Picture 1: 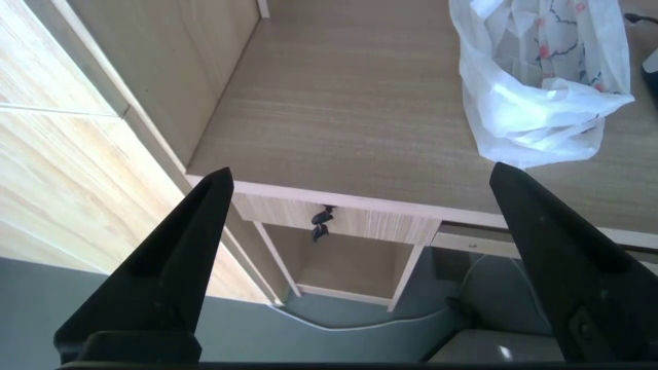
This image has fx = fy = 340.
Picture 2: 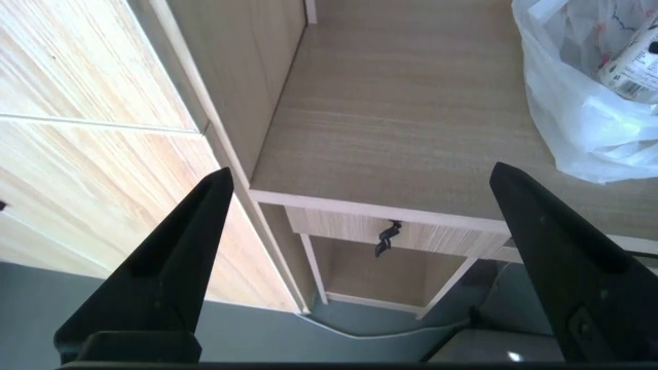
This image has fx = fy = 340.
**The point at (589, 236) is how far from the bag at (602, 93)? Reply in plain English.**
The bag at (602, 93) and the point at (589, 236) are 29.8 cm apart.

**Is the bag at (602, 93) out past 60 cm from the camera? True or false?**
False.

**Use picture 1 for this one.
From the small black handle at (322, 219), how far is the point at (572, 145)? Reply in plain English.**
The Euclidean distance from the small black handle at (322, 219) to the point at (572, 145) measures 27.7 cm.

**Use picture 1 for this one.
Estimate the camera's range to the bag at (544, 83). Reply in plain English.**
The distance between the camera and the bag at (544, 83) comes out to 32.8 cm.

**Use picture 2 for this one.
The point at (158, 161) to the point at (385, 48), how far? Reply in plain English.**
The straight-line distance between the point at (158, 161) and the point at (385, 48) is 35.0 cm.

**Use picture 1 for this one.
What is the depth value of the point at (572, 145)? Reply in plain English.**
The distance between the camera and the point at (572, 145) comes out to 33.8 cm.

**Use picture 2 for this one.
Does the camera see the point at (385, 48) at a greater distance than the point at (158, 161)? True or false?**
True.

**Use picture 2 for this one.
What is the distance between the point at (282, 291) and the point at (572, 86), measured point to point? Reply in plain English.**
The 3D distance between the point at (282, 291) and the point at (572, 86) comes to 59.6 cm.

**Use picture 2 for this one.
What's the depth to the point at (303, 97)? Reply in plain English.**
The point at (303, 97) sits 44.8 cm from the camera.

